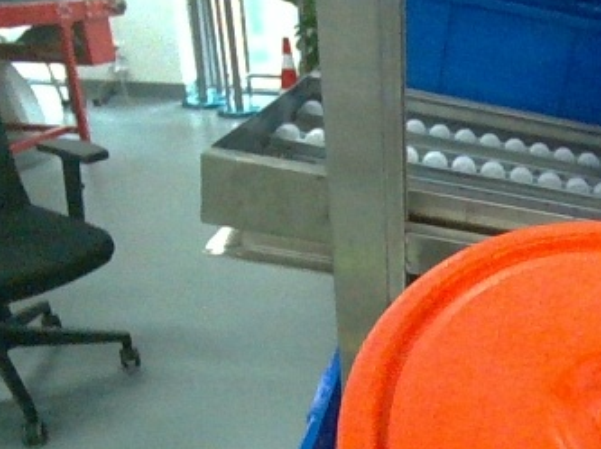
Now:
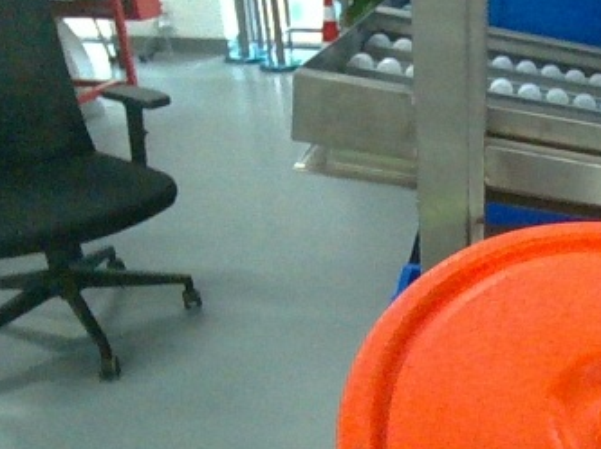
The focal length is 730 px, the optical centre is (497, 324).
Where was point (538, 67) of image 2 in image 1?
[477, 136]
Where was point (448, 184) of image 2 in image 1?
[366, 273]
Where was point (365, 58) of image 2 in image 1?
[292, 129]
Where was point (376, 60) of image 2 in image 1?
[304, 130]
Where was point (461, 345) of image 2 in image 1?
moved
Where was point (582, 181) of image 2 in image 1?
hidden
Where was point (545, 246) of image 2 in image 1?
moved
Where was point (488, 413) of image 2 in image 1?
moved
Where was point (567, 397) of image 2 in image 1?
moved
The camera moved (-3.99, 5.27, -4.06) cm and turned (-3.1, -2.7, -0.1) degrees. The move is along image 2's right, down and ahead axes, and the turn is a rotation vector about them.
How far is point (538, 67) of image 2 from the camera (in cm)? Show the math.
Match in image 1: (477, 136)
Lens distortion: small
Without the rotation = (477, 136) rotated by (3.1, 2.7, 0.1) degrees = (512, 93)
Disparity in x = 512 - 538 = -26 px
Pixels from centre = 512 - 497 = 15 px
Depth = (focal length * move right - pixels from centre * move ahead) / disparity = (730 * (-3.99) - 15 * (-4.06)) / (-26) = (-2912.7 - (-60.9)) / (-26) = -2851.8 / (-26) = 109.7 cm
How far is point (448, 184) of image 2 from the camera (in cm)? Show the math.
Match in image 1: (366, 273)
Lens distortion: small
Without the rotation = (366, 273) rotated by (3.1, 2.7, 0.1) degrees = (401, 233)
Disparity in y = 233 - 184 = 49 px
Pixels from centre = 233 - 324 = -91 px
Depth = (focal length * move down - pixels from centre * move ahead) / disparity = (730 * 5.27 - (-91) * (-4.06)) / 49 = (3847.1 - 369.46) / 49 = 3477.64 / 49 = 71.0 cm
